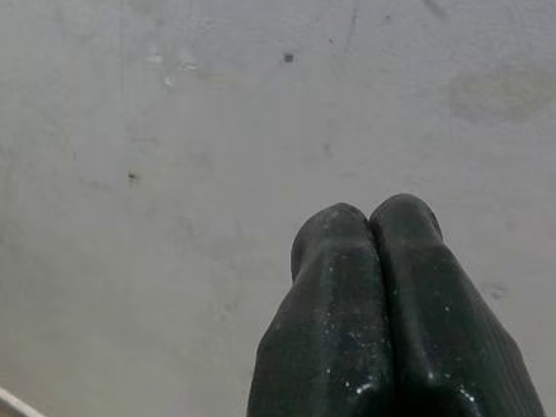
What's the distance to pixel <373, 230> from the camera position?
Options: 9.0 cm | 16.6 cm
9.0 cm
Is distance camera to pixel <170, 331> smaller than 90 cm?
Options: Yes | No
Yes
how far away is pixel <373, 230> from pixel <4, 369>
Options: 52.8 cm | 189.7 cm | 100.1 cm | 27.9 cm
100.1 cm
